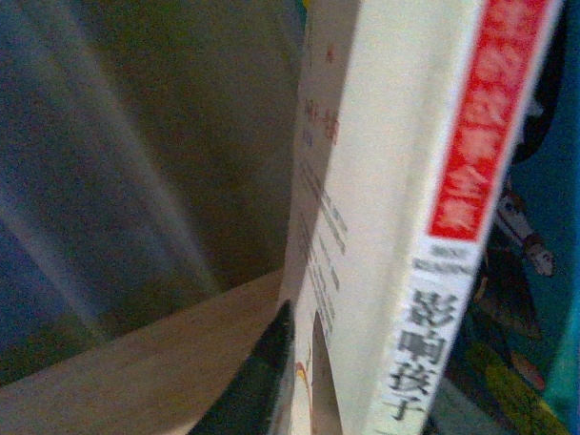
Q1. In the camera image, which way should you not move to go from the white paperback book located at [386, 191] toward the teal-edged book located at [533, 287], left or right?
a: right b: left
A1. b

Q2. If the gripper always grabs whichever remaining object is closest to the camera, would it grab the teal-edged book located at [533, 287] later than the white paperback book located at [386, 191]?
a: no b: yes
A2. b

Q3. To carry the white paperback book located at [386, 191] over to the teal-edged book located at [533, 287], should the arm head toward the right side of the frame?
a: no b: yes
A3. b

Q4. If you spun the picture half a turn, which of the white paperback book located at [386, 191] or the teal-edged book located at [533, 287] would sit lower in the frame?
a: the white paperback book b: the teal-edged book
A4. a

